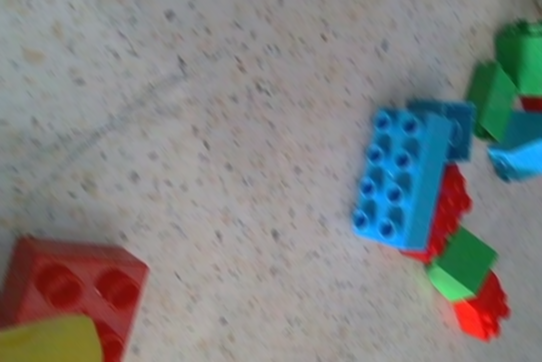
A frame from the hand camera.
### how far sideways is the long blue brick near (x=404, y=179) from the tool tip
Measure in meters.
0.033 right

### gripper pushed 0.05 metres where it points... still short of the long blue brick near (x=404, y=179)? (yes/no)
yes

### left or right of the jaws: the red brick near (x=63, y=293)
left

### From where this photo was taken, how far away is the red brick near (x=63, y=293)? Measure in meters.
0.123

